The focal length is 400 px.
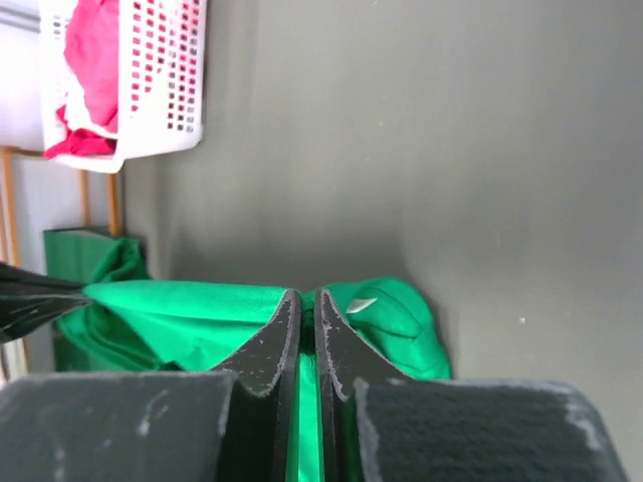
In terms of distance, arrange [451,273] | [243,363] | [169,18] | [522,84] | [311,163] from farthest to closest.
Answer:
[169,18], [311,163], [451,273], [522,84], [243,363]

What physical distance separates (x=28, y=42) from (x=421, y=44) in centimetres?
76.5

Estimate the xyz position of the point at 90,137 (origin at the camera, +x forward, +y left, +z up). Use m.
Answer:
(0.480, 0.284, 0.132)

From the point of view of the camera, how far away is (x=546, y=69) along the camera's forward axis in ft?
0.68

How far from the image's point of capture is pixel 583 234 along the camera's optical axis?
200 millimetres

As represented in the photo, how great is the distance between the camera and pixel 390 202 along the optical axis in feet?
0.93

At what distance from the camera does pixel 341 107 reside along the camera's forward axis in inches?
12.26

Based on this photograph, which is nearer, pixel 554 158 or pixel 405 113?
pixel 554 158

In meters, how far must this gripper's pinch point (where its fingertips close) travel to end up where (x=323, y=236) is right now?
0.19

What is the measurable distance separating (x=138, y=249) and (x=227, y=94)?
12.04 inches

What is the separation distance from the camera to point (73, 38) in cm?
49.9

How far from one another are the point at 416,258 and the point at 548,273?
0.08 metres

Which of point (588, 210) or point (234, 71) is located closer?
point (588, 210)

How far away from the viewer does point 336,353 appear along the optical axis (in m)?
0.09

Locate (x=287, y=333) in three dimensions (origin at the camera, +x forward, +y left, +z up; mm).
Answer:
(98, 8, -22)

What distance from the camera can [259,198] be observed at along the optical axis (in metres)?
0.39

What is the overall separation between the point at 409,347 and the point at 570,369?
0.09m

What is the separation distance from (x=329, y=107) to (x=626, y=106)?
0.653 ft

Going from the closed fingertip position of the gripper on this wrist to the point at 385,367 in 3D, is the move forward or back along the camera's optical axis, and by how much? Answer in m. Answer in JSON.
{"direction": "back", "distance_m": 0.070}

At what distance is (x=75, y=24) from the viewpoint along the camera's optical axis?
1.641ft

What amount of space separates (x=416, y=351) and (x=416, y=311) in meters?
0.03

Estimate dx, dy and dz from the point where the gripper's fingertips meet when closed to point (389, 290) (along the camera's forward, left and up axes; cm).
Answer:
(12.7, -5.1, -1.2)

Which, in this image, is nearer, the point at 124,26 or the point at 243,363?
the point at 243,363

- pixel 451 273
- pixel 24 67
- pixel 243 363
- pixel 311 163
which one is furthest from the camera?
pixel 24 67

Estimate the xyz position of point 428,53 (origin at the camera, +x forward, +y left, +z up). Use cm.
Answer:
(25.5, -7.0, 12.5)

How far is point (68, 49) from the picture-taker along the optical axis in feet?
1.68

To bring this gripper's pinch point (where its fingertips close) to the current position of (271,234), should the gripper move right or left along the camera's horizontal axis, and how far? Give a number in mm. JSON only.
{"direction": "left", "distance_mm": 44}
